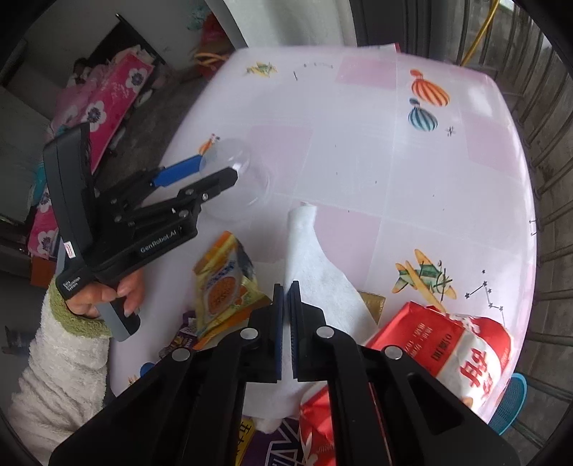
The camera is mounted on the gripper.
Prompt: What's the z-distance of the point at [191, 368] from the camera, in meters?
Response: about 0.062 meters

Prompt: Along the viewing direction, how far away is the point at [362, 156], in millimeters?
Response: about 227 millimeters

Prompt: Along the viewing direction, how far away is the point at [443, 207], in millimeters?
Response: about 185 millimeters

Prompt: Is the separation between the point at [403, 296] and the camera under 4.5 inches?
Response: no

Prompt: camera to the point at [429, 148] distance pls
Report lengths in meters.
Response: about 0.203 meters

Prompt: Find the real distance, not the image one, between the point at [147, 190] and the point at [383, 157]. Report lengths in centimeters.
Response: about 25.4 centimeters

